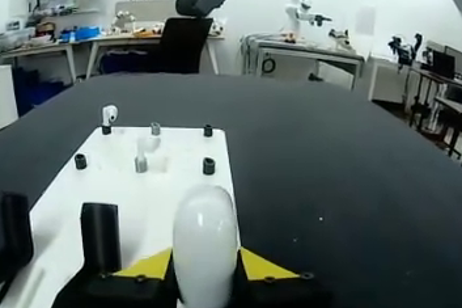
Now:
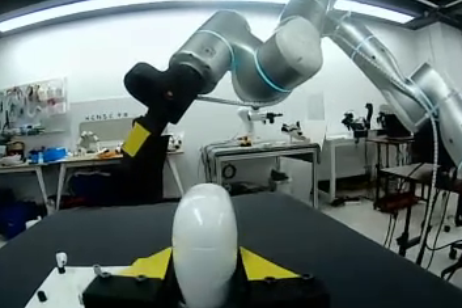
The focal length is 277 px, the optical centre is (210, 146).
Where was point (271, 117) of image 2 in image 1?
[320, 20]
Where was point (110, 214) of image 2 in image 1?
[158, 79]
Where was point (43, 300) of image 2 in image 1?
[82, 168]
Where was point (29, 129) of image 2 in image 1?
[61, 9]
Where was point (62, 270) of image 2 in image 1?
[107, 130]
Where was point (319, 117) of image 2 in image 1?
[368, 32]
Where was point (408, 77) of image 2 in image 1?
out of view
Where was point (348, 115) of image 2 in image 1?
[396, 39]
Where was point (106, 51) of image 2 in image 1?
out of view
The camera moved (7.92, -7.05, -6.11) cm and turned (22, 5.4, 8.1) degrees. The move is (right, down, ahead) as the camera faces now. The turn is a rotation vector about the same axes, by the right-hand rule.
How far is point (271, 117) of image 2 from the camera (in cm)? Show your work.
Same point in image 1: (320, 20)
Lens distortion: too large to triangulate
Estimated depth ≈ 268.6 cm
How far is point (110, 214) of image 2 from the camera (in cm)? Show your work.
Same point in image 1: (158, 79)
Lens distortion: too large to triangulate
Estimated depth ≈ 67.0 cm
